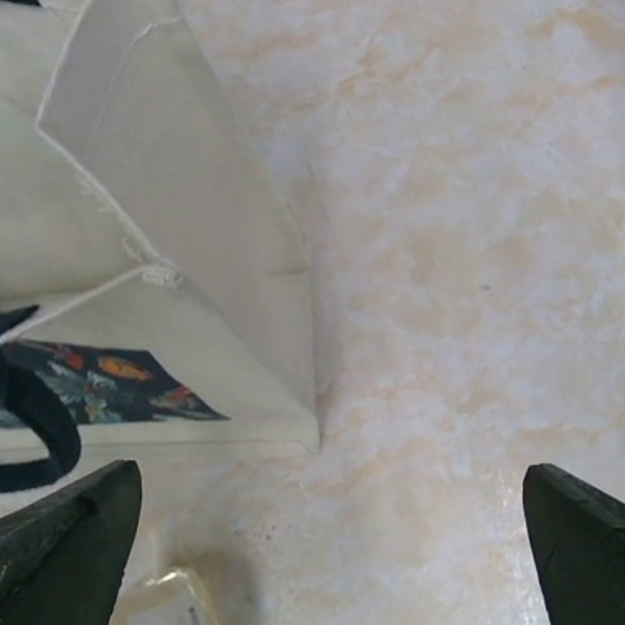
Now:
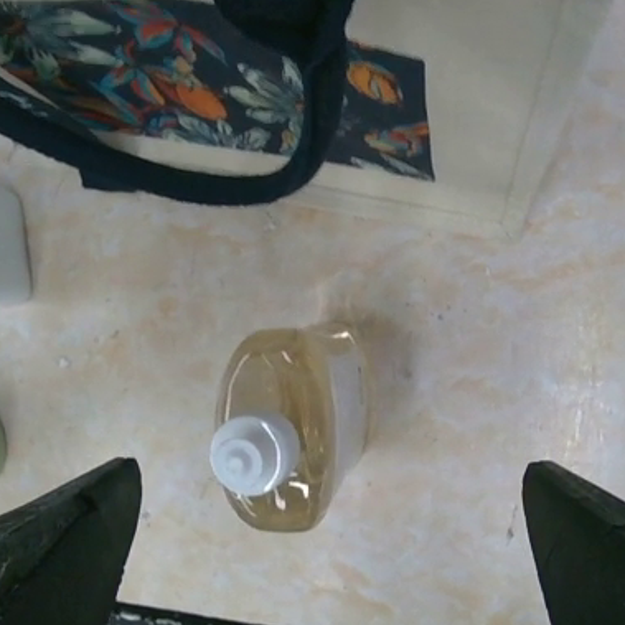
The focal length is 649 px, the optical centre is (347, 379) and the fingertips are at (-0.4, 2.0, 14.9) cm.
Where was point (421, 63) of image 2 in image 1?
[146, 352]
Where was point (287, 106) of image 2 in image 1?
[77, 389]
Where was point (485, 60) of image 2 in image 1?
[193, 342]
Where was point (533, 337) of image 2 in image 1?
[356, 536]
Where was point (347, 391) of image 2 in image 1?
out of view
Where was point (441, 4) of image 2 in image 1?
[133, 317]
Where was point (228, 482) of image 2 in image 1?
out of view
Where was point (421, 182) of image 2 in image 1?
[219, 422]
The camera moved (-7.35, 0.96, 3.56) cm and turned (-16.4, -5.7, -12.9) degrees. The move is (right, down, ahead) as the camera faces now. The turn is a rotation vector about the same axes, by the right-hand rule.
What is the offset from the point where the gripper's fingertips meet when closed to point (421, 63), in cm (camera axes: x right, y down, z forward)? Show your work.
Match in image 1: (146, 352)
Lens distortion: small
Without the rotation = (146, 352) rotated by (16.4, 5.7, 12.9) degrees = (237, 123)
Shift in x = 237 - 421 = -184 px
Pixels from centre = 237 - 347 = -110 px
Depth = (focal length · move right - pixels from centre · move ahead) / shift = (649 · (-7.35) - (-110) · 3.56) / (-184) = (-4770.15 - (-391.6)) / (-184) = -4378.55 / (-184) = 23.8 cm
Right of the camera = (x - centre x) · depth / focal length = (421 - 347) · 23.8 / 649 = 2.7 cm
Down from the camera = (y - centre y) · depth / focal length = (63 - 379) · 23.8 / 649 = -11.6 cm
From the fingertips = (right, down, depth) - fingertips = (2.7, -11.6, 23.8) - (-0.4, 2.0, 14.9) = (3.1, -13.6, 8.9) cm
Would the fingertips close on that exact spot? no
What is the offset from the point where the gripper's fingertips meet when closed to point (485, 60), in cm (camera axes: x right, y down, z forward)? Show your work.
Match in image 1: (193, 342)
Lens distortion: small
Without the rotation = (193, 342) rotated by (16.4, 5.7, 12.9) degrees = (286, 122)
Shift in x = 286 - 485 = -199 px
Pixels from centre = 286 - 347 = -61 px
Depth = (focal length · move right - pixels from centre · move ahead) / shift = (649 · (-7.35) - (-61) · 3.56) / (-199) = (-4770.15 - (-217.16)) / (-199) = -4552.99 / (-199) = 22.9 cm
Right of the camera = (x - centre x) · depth / focal length = (485 - 347) · 22.9 / 649 = 4.9 cm
Down from the camera = (y - centre y) · depth / focal length = (60 - 379) · 22.9 / 649 = -11.3 cm
From the fingertips = (right, down, depth) - fingertips = (4.9, -11.3, 22.9) - (-0.4, 2.0, 14.9) = (5.3, -13.3, 8.0) cm
Would the fingertips close on that exact spot? no
